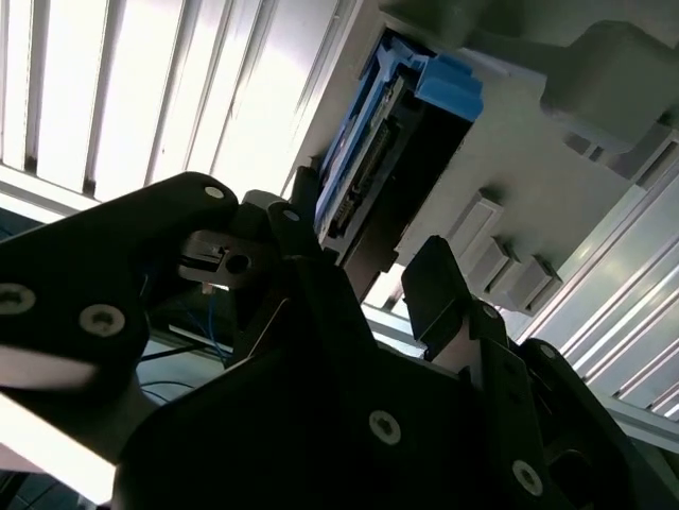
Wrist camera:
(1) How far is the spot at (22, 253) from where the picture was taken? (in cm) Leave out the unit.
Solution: 6.9
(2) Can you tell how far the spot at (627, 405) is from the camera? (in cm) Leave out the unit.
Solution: 39.2
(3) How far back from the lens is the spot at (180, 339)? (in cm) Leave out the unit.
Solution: 126.0
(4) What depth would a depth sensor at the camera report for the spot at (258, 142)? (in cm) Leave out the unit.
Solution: 27.5
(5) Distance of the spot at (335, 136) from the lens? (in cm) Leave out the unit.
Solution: 25.5
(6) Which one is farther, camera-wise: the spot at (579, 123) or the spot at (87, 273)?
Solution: spot at (579, 123)
